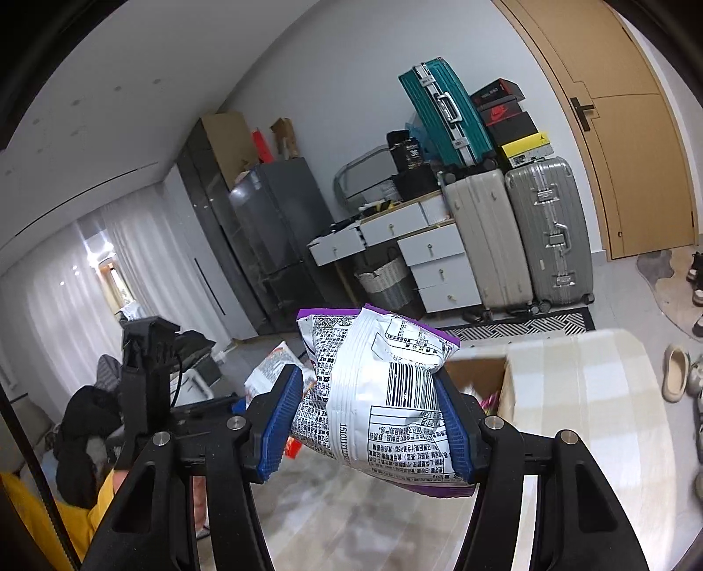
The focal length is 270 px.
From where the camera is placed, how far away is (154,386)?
0.145 meters

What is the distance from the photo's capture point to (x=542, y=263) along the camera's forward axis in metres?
1.100

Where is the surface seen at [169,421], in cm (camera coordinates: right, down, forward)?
(-14.3, 8.5, 14.6)

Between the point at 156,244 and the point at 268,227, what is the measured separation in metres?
2.051

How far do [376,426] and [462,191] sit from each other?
1304mm

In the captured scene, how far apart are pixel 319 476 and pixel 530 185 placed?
4.266 ft

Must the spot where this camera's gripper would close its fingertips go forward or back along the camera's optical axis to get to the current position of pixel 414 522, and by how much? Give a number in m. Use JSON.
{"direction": "forward", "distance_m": 0.129}

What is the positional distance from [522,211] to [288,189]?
62.71 inches

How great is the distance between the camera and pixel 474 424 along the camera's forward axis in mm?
74

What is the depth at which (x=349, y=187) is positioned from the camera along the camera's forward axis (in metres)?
1.933

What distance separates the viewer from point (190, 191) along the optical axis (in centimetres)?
232.2

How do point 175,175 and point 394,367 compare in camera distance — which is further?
point 175,175

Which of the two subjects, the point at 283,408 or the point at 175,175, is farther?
the point at 175,175

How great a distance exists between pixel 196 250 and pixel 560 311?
355.1 cm

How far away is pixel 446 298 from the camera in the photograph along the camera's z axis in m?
1.520

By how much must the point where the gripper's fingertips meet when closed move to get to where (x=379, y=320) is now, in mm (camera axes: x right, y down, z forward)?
(5, -30, -16)

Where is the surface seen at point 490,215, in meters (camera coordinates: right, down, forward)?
(0.603, -0.430, 1.140)

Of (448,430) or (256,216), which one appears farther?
(256,216)

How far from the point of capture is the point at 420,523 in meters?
0.253

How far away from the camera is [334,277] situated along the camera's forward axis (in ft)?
6.499

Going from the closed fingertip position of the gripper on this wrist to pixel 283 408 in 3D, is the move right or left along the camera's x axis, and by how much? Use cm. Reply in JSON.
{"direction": "left", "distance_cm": 3.0}

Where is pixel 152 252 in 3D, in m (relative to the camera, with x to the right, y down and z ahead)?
(-2.680, -0.665, 2.576)

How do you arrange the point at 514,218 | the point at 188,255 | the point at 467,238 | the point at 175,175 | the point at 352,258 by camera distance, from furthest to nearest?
the point at 188,255 → the point at 175,175 → the point at 352,258 → the point at 467,238 → the point at 514,218

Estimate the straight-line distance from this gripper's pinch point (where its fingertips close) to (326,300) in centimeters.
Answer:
188.2

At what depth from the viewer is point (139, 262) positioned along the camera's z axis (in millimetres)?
2431

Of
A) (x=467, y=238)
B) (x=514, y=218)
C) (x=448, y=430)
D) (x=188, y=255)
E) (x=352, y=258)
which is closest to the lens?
(x=448, y=430)

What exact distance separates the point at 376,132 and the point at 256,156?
117.2 centimetres
